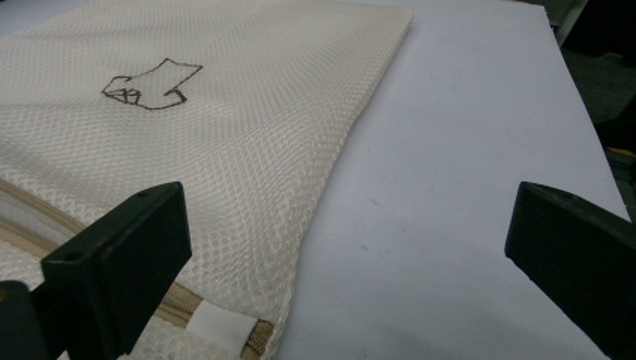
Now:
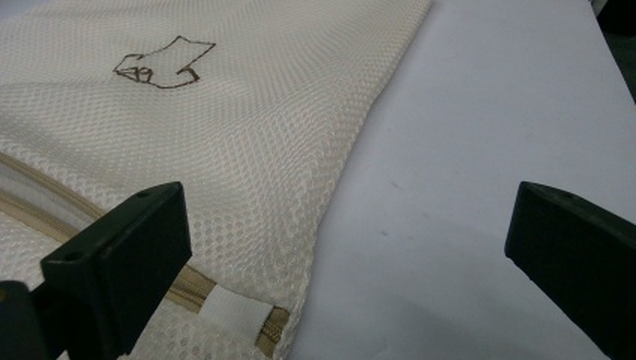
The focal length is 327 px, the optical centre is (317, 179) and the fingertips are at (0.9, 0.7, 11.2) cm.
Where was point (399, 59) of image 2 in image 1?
[378, 82]
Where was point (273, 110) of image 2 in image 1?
[258, 131]
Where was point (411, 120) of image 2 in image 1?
[389, 140]
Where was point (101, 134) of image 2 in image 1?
[89, 155]
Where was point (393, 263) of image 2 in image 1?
[373, 276]
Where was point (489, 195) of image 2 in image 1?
[466, 210]
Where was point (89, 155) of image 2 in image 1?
[78, 176]
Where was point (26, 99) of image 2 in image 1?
[14, 121]
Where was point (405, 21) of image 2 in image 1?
[383, 46]
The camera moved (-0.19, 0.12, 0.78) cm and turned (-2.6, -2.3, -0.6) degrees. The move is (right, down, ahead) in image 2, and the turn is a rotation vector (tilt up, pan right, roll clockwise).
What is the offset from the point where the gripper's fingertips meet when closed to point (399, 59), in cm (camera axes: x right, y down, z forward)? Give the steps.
In image 1: (378, 82)
Lens distortion: small
Corrected for the turn = (378, 82) rotated by (2.6, 2.3, 0.6) degrees = (394, 65)
Parallax in y = 65 - 59 = 6 px, too small to triangulate
Depth by eye ≈ 21.6 cm
Right of the camera = (x - centre x) * depth / focal length = (399 - 317) * 21.6 / 327 = 5.4 cm
Down from the camera = (y - centre y) * depth / focal length = (59 - 179) * 21.6 / 327 = -7.9 cm
From the fingertips = (right, down, depth) - fingertips = (5.4, -7.9, 21.6) - (0.9, 0.7, 11.2) = (4.5, -8.6, 10.4) cm
Is that point where the fingertips would close? no
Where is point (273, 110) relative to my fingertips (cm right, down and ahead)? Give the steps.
In image 1: (258, 131)
Lens distortion: small
Corrected for the turn = (258, 131) rotated by (2.6, 2.3, 0.6) degrees = (272, 116)
Parallax in y = 116 - 110 = 6 px, too small to triangulate
Depth by eye ≈ 16.6 cm
Right of the camera = (x - centre x) * depth / focal length = (273 - 317) * 16.6 / 327 = -2.2 cm
Down from the camera = (y - centre y) * depth / focal length = (110 - 179) * 16.6 / 327 = -3.5 cm
From the fingertips = (right, down, depth) - fingertips = (-2.2, -3.5, 16.6) - (0.9, 0.7, 11.2) = (-3.1, -4.2, 5.4) cm
Is that point where the fingertips would close? no
